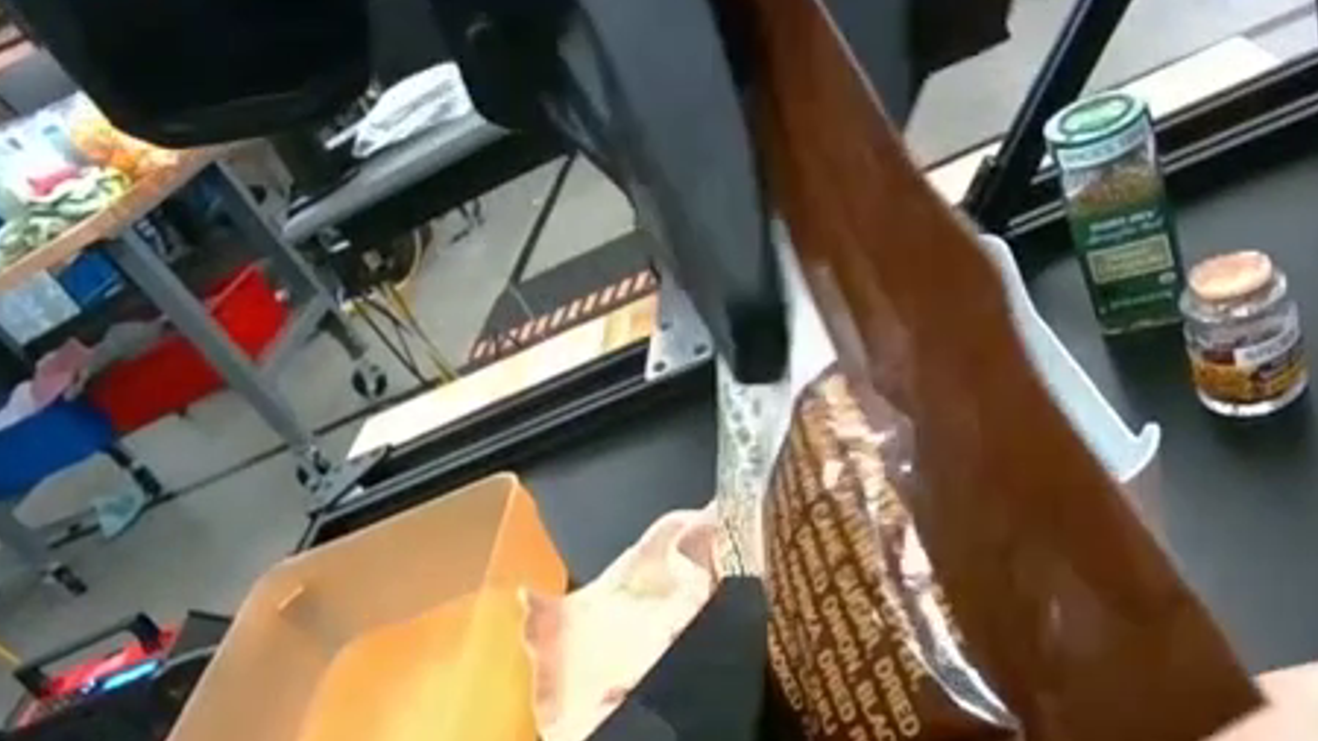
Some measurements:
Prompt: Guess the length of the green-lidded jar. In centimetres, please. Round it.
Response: 11cm.

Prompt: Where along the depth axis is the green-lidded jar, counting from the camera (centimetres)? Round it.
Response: About 42cm from the camera.

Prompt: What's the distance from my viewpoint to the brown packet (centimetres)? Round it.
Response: The brown packet sits about 6cm away.

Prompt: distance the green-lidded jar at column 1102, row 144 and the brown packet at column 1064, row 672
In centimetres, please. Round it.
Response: It's about 43cm.

